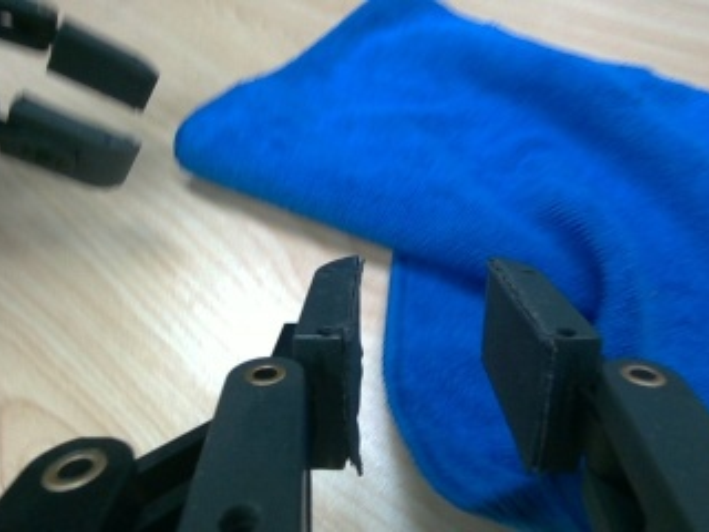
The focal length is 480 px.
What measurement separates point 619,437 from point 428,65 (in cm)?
24.9

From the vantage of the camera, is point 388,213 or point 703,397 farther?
point 388,213

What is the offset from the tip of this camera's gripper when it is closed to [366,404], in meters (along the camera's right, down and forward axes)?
(-0.011, 0.037, 0.040)

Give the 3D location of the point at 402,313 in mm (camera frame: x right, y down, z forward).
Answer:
(17, 17, 170)

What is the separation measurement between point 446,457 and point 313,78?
8.34 inches

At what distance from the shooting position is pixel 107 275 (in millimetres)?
192

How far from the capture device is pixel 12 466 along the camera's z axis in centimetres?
14.7

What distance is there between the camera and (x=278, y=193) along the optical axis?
0.208m

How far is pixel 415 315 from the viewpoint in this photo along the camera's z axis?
0.169 metres

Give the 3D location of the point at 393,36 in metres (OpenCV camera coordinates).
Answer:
(0.024, -0.139, 0.290)

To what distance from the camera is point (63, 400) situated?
0.160m

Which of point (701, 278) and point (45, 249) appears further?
point (45, 249)

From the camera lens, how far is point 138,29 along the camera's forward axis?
328 mm

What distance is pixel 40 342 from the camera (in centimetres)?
17.4

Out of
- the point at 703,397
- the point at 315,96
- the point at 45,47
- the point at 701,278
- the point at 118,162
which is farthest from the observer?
the point at 315,96

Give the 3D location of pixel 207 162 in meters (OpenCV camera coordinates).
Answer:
(-0.065, -0.046, 0.218)

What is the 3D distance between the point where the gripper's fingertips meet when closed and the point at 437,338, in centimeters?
5.6

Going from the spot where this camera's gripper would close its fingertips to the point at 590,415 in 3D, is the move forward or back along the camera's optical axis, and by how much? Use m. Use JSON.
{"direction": "back", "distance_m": 0.042}

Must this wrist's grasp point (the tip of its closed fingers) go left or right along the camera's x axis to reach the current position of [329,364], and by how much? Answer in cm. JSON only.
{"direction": "left", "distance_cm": 1.9}

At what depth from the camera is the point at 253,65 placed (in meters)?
0.291

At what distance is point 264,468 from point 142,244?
0.560ft

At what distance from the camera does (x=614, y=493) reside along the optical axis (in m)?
0.064

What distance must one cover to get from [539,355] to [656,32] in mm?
318

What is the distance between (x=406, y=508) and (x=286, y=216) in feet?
0.406

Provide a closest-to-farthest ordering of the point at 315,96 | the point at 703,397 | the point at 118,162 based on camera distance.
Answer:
the point at 703,397 → the point at 118,162 → the point at 315,96

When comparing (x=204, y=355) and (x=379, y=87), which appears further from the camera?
(x=379, y=87)

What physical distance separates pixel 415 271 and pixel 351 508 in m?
0.085
